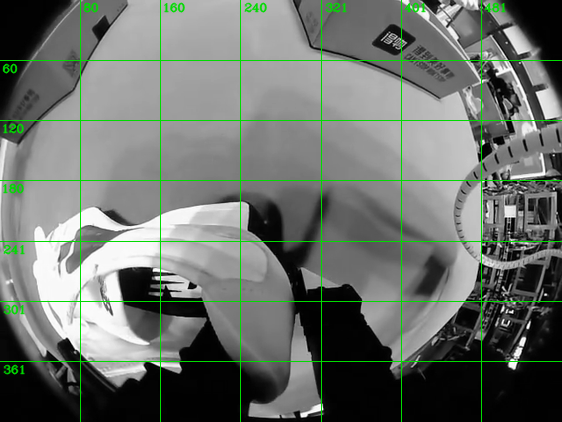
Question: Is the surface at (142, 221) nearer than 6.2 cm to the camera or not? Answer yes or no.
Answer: No

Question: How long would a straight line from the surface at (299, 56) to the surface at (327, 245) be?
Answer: 24.3 cm

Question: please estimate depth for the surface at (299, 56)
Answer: 19.3 cm

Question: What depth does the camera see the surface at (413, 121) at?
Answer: 24.3 cm

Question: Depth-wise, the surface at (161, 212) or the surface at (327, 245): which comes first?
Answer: The surface at (161, 212)

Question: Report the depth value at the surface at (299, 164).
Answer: 18.7 cm

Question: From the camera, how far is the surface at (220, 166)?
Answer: 16.8 cm

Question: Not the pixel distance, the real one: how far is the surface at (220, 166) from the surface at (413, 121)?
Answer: 30.9 cm

